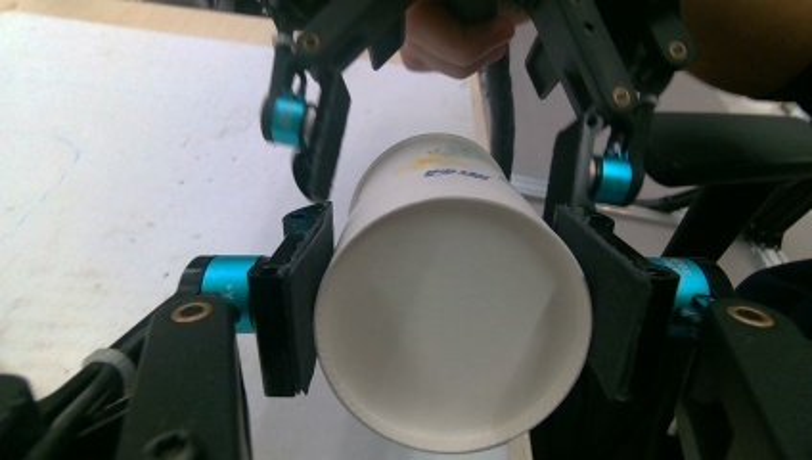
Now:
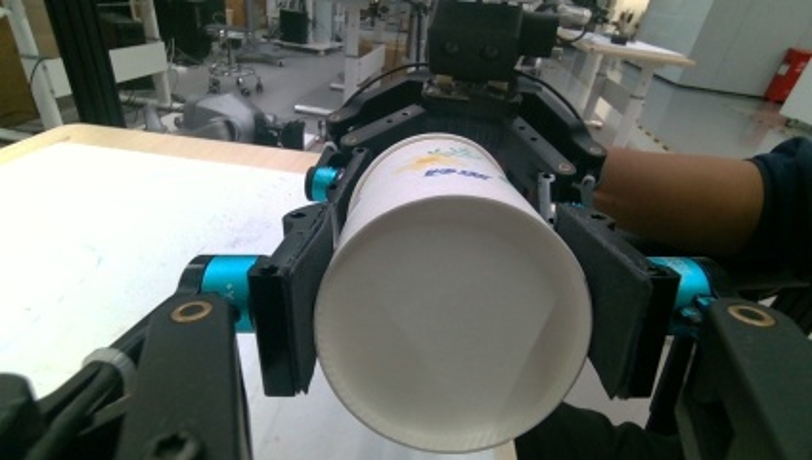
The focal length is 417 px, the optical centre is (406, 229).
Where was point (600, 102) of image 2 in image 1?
out of view
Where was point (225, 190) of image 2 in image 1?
[205, 71]
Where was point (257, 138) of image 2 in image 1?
[238, 5]
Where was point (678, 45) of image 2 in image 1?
out of view
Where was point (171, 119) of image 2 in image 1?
out of view
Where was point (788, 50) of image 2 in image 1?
out of view
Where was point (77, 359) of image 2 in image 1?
[73, 261]
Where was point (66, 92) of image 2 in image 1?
out of view
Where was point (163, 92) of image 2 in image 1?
out of view
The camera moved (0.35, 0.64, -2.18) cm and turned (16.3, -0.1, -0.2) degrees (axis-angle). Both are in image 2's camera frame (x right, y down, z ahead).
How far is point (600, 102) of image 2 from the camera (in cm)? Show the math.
In image 1: out of view, so can't triangulate
Depth ~ 350.4 cm
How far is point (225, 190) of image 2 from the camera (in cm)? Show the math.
In image 1: (205, 71)
Lens distortion: small
With the camera's turn undone = (205, 71) rotated by (-16.3, 0.1, 0.2) degrees = (219, 196)
Parallax in x = 219 - 225 = -6 px, too small to triangulate
Depth ~ 45.3 cm
